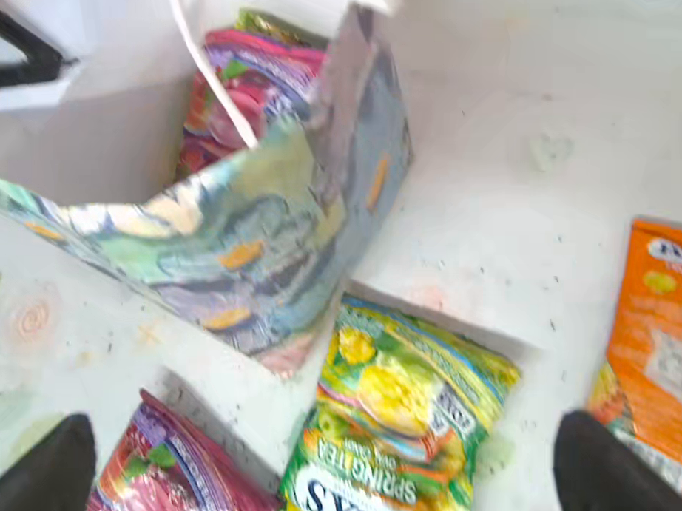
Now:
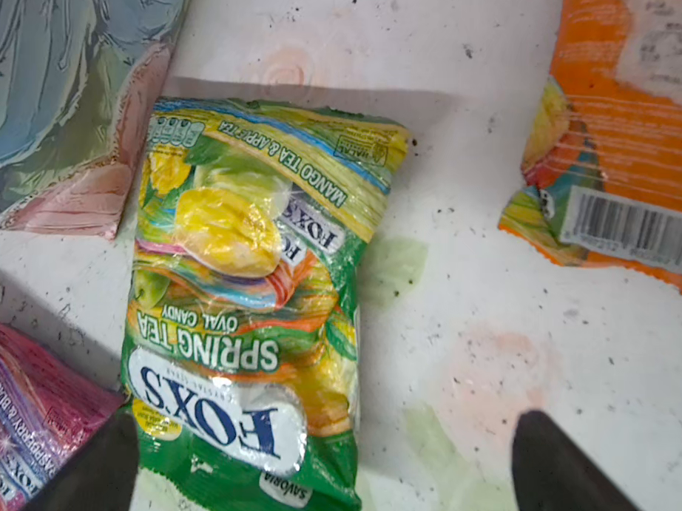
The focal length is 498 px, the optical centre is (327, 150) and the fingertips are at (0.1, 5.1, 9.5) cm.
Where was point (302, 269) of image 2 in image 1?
[444, 438]
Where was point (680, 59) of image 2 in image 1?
[679, 374]
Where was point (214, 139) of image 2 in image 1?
[392, 336]
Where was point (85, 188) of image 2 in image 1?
[279, 341]
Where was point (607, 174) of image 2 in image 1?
[637, 428]
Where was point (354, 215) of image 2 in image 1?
[482, 412]
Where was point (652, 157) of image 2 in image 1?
[662, 425]
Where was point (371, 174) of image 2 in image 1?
[495, 389]
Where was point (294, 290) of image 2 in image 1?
[438, 451]
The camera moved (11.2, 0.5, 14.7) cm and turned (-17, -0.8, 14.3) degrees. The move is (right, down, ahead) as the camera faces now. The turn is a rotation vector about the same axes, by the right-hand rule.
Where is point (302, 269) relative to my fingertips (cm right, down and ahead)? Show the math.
Match in image 1: (444, 438)
Lens distortion: small
Without the rotation = (444, 438) rotated by (17, 0.8, -14.3) degrees = (482, 234)
Disparity in x = 482 - 302 = 180 px
Pixels from centre = 482 - 327 = 155 px
Depth = (focal length * move right - pixels from centre * move ahead) / disparity = (498 * 11.2 - 155 * 14.7) / 180 = (5577.6 - 2278.5) / 180 = 3299.1 / 180 = 18.3 cm
Right of the camera: about -0.9 cm
Down from the camera: about 4.1 cm
From the fingertips = (right, down, depth) - fingertips = (-0.9, 4.1, 18.3) - (0.1, 5.1, 9.5) = (-1.0, -1.0, 8.8) cm
Would closing now pinch that exact spot? no
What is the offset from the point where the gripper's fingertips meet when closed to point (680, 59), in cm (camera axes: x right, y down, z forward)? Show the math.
Match in image 1: (679, 374)
Lens distortion: small, but non-square pixels can throw off triangulation
Estimated depth: about 14.9 cm
Right of the camera = (x - centre x) * depth / focal length = (680 - 327) * 14.9 / 498 = 10.6 cm
Down from the camera = (y - centre y) * depth / focal length = (59 - 150) * 14.9 / 498 = -2.7 cm
From the fingertips = (right, down, depth) - fingertips = (10.6, -2.7, 14.9) - (0.1, 5.1, 9.5) = (10.5, -7.8, 5.4) cm
Would closing now pinch that exact spot? no
